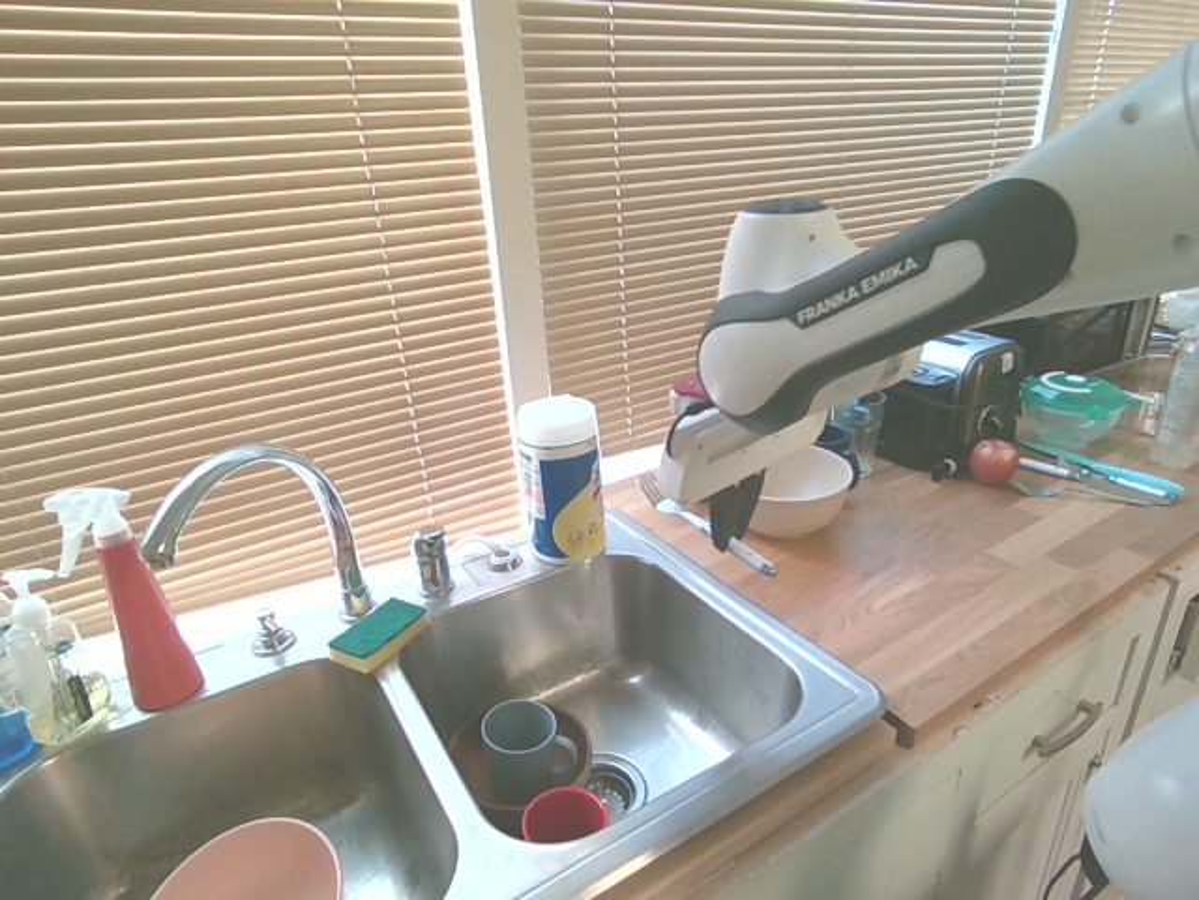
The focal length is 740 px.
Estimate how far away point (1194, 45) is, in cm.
33.3
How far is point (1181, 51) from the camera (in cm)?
33.8
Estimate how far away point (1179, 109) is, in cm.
32.7
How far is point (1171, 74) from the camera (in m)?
0.335
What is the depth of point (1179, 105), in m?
0.327
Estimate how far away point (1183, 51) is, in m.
0.337
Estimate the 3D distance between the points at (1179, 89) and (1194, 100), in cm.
1.0
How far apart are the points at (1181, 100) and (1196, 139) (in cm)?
2.0
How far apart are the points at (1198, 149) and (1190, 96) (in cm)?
2.4
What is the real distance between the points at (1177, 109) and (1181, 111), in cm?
0.2
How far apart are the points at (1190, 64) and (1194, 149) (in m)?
0.040
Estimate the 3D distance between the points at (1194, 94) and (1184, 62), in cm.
2.1
